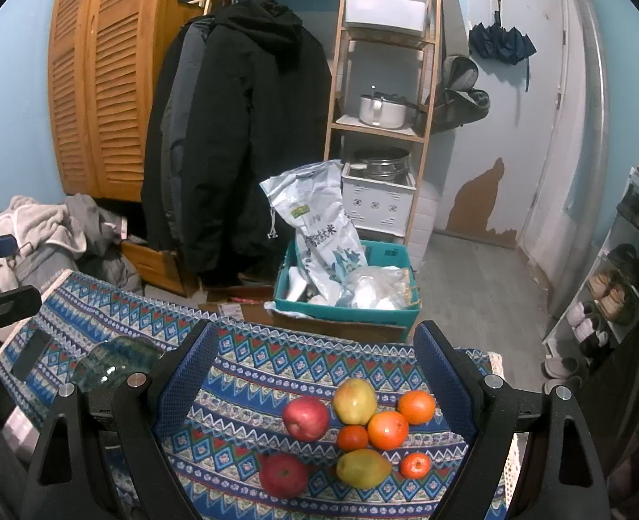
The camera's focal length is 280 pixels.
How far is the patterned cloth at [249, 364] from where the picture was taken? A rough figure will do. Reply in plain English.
Estimated at 466 mm.
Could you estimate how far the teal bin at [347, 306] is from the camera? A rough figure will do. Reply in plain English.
I'd say 655 mm.
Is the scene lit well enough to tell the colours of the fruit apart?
Yes, the lighting is bright enough to see the fruit colours clearly.
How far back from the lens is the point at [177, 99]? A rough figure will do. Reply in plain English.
About 548 mm from the camera.
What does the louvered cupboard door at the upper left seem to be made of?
Wood
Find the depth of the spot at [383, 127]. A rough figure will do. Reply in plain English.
The camera is 743 mm from the spot at [383, 127].
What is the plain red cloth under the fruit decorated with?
The cloth is not plain red; it is mostly blue and white with rows of geometric patterns.
